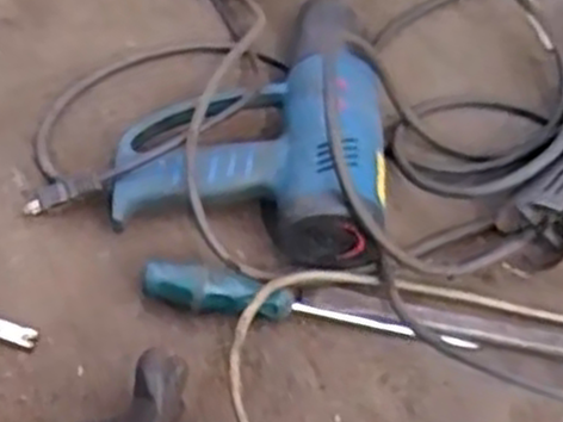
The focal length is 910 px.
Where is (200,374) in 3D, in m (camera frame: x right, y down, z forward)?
(-0.051, 0.104, 0.572)

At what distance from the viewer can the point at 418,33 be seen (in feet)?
2.619

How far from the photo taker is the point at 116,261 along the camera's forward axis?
0.615 meters

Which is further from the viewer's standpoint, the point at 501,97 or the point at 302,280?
the point at 501,97

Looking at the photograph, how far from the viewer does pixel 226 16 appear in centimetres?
76.4

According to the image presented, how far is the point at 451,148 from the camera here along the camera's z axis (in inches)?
28.55

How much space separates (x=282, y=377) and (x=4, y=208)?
0.227 metres

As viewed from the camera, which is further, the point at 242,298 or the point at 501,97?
the point at 501,97

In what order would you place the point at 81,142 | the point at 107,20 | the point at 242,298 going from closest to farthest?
the point at 242,298 → the point at 81,142 → the point at 107,20

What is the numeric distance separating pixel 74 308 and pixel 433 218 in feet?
0.883

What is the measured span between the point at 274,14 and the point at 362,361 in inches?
13.11

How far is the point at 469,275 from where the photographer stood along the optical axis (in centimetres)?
64.5

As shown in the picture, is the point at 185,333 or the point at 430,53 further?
the point at 430,53

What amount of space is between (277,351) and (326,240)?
8.0 centimetres

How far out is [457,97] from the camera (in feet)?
2.495

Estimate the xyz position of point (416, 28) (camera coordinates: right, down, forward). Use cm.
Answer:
(11.3, -15.6, 79.9)

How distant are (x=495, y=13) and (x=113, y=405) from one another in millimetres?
494

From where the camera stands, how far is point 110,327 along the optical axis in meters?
0.584

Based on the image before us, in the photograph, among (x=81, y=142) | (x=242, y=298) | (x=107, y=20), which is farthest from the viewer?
(x=107, y=20)

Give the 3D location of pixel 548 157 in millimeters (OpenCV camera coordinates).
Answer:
(179, -36, 652)

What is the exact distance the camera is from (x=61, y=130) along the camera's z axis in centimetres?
66.7

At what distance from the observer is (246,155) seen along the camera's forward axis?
641 millimetres

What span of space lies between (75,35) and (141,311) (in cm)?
26.2
